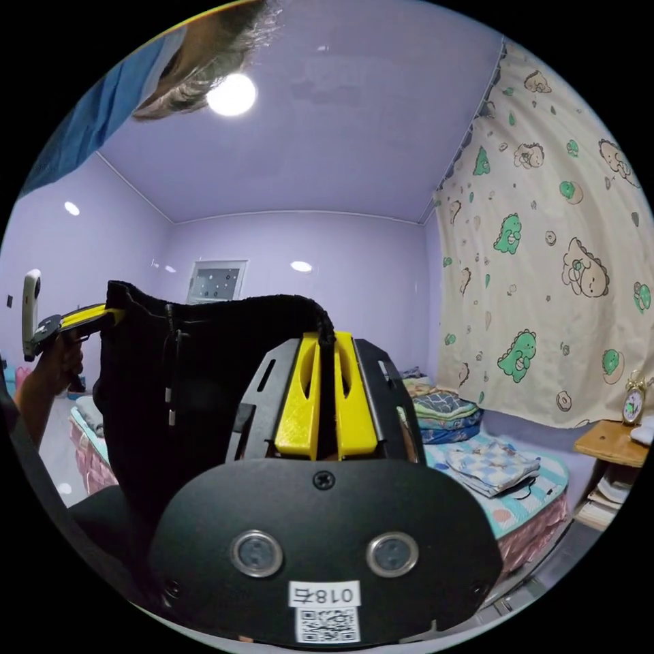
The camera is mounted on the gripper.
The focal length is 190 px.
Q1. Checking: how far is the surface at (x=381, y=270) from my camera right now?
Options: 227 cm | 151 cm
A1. 227 cm

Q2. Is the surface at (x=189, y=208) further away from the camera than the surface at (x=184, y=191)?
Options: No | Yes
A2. Yes

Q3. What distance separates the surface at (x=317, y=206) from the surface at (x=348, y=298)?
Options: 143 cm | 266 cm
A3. 143 cm

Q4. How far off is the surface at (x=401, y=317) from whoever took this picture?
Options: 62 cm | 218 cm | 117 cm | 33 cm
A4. 218 cm

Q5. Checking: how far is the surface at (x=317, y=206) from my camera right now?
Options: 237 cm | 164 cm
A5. 237 cm

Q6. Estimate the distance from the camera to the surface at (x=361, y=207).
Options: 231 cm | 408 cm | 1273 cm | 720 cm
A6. 231 cm

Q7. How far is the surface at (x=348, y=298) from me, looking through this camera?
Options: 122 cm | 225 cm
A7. 225 cm

